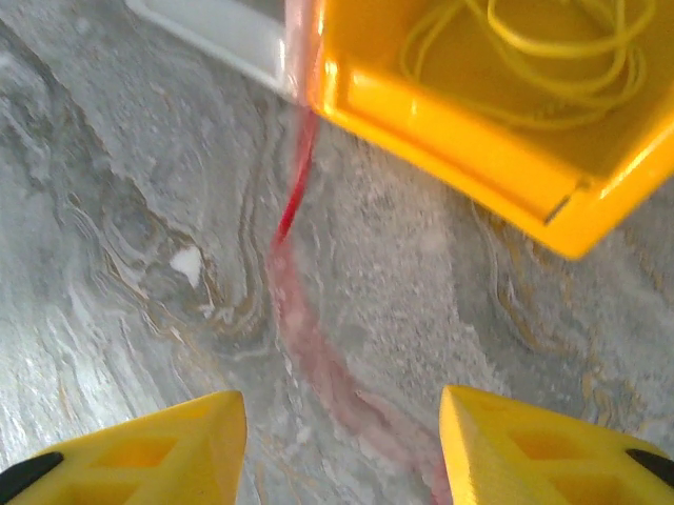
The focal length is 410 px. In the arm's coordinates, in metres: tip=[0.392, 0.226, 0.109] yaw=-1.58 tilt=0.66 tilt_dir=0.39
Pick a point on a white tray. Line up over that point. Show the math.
White tray: pixel (225, 28)
Going straight down, the gripper lands at: (403, 365)
Offset right in the image ≈ -0.062 m
Offset up in the image ≈ 0.145 m
Image right, in the arm's axes = (cos(yaw), sin(yaw)) = (cos(-1.58), sin(-1.58)) = (-0.009, -1.000)
Image up, in the arm's axes = (-sin(yaw), cos(yaw)) = (1.000, -0.009)
Move = offset right * image right + offset up * image up = -0.062 * (-0.009, -1.000) + 0.145 * (1.000, -0.009) = (0.146, 0.061) m
Target = tip + move = (0.392, 0.226) + (0.146, 0.061) = (0.538, 0.287) m
Distance to move = sqrt(0.146^2 + 0.061^2) = 0.158 m
Lined up before moving (within 0.02 m)? 0.158 >= 0.02, so no
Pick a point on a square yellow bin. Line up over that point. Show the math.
Square yellow bin: pixel (562, 183)
Going straight down, the gripper lands at: (403, 365)
Offset right in the image ≈ 0.059 m
Offset up in the image ≈ 0.060 m
Image right, in the arm's axes = (cos(yaw), sin(yaw)) = (cos(-1.58), sin(-1.58)) = (-0.009, -1.000)
Image up, in the arm's axes = (-sin(yaw), cos(yaw)) = (1.000, -0.009)
Move = offset right * image right + offset up * image up = 0.059 * (-0.009, -1.000) + 0.060 * (1.000, -0.009) = (0.059, -0.060) m
Target = tip + move = (0.392, 0.226) + (0.059, -0.060) = (0.451, 0.166) m
Distance to move = sqrt(0.059^2 + (-0.060)^2) = 0.084 m
Lined up before moving (within 0.02 m)? 0.084 >= 0.02, so no
